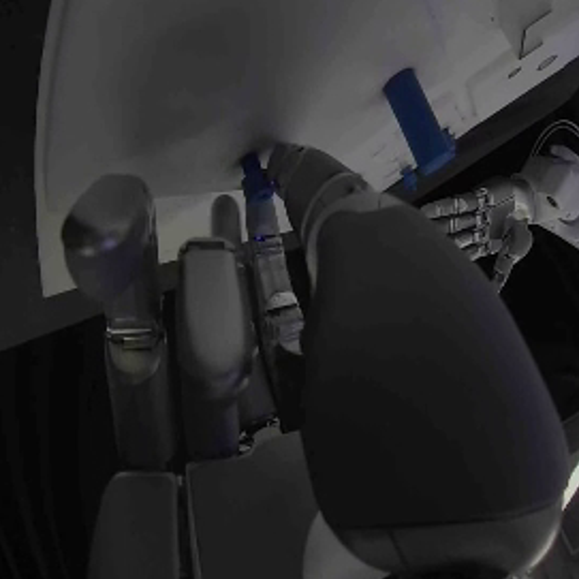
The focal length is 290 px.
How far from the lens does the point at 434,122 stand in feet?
0.334

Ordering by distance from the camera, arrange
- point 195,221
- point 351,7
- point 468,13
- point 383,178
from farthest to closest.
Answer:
1. point 383,178
2. point 195,221
3. point 468,13
4. point 351,7

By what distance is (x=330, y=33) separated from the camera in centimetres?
7.0

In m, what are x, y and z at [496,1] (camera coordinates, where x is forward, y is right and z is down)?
(0.084, 0.094, -0.108)

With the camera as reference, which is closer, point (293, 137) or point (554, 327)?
point (293, 137)

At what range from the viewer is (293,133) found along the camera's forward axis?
0.377 ft

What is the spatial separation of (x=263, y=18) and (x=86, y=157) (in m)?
0.057

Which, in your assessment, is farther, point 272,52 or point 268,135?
point 268,135

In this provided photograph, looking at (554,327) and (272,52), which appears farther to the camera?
(554,327)

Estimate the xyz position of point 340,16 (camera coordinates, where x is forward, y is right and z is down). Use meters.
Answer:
(0.065, 0.012, -0.060)

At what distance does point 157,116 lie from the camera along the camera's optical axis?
7.1 centimetres

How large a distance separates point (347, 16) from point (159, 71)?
2.04 inches

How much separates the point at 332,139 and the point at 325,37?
0.067 meters

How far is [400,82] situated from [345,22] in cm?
4.6

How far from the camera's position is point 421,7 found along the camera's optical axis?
69mm

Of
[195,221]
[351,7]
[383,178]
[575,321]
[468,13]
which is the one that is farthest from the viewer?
[575,321]

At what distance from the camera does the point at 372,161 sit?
243 millimetres

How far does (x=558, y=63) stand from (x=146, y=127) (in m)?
0.346

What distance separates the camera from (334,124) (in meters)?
0.124

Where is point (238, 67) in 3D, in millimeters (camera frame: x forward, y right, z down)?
(69, -15, -48)

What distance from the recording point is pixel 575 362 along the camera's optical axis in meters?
0.939

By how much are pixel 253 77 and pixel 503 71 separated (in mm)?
202

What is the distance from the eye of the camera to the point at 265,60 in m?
0.071
